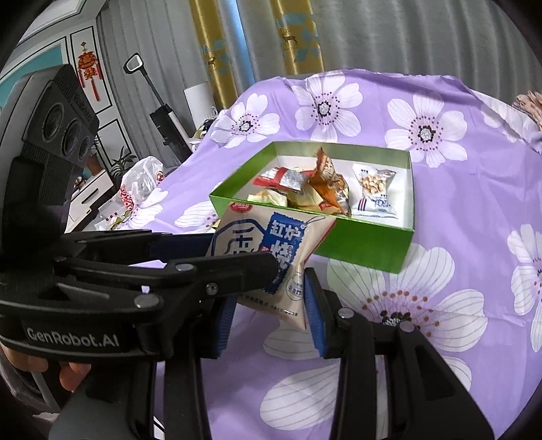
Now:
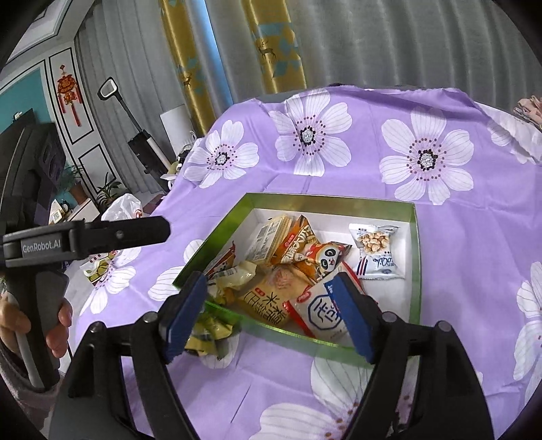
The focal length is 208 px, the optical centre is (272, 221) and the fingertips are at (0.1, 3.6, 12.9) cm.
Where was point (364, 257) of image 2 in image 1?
[364, 196]
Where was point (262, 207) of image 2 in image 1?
[285, 155]
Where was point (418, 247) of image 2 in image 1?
[412, 188]
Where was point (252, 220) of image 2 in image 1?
[273, 165]
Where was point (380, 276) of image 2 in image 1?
[377, 214]
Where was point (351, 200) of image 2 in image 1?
[357, 146]
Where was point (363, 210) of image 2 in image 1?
[366, 156]
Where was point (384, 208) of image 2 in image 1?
[384, 155]
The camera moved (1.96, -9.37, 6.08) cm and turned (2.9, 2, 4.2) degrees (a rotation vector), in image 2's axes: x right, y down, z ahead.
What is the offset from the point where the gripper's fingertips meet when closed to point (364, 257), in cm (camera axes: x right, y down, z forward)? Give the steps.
In image 1: (364, 196)
Lens distortion: too large to triangulate
Estimated depth ≈ 23.8 cm
Right of the camera ≈ 11.5 cm
Down from the camera ≈ 4.5 cm
From the fingertips = (right, down, depth) - fingertips = (11.5, 4.5, 23.8) - (0.1, 3.6, 12.9) = (11.4, 0.9, 10.9) cm
Between the fingers? no
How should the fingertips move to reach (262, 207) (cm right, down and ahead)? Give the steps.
In image 1: (285, 155)
Lens distortion: too large to triangulate
Estimated depth ≈ 36.3 cm
Right of the camera ≈ -1.7 cm
Down from the camera ≈ -2.3 cm
From the fingertips = (right, down, depth) - fingertips = (-1.7, -2.3, 36.3) - (0.1, 3.6, 12.9) = (-1.8, -5.9, 23.4) cm
Between the fingers? no
